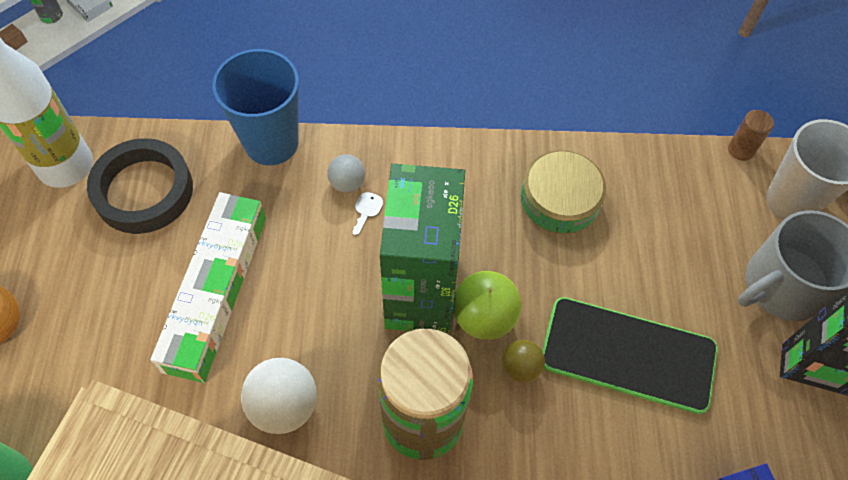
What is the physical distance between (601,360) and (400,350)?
23.7 centimetres

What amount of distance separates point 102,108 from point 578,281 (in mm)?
1321

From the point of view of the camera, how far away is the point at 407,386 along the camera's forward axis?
612 millimetres

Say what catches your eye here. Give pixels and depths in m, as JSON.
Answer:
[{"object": "can", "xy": [563, 191], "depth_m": 0.824}, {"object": "jar", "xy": [424, 393], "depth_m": 0.609}]

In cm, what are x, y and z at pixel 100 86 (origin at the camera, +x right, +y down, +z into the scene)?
(-71.8, -34.1, 179.2)

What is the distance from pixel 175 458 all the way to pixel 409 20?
1.53 meters

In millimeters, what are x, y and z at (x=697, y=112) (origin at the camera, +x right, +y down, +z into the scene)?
(605, -282, 1787)

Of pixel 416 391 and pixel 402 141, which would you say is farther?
pixel 402 141

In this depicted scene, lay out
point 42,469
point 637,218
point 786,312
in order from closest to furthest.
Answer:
point 42,469 → point 786,312 → point 637,218

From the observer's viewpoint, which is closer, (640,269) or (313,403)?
(313,403)

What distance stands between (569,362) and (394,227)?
0.23 meters

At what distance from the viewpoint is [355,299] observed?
2.631 ft

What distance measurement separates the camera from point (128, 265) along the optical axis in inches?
32.09

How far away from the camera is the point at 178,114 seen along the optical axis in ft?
5.77

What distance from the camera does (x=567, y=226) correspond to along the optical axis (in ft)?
2.70

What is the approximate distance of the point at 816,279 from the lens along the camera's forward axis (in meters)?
0.82

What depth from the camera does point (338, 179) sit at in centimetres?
83.0

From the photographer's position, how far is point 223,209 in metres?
0.80
